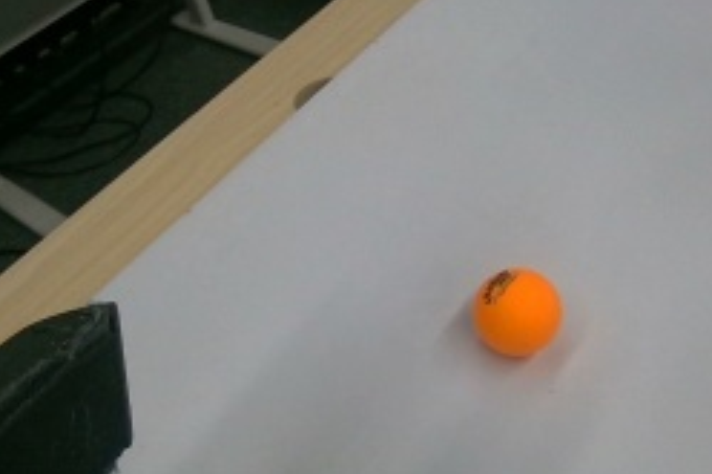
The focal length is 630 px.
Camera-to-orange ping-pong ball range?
around 27.7 cm
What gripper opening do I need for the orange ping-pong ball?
around 3.9 cm
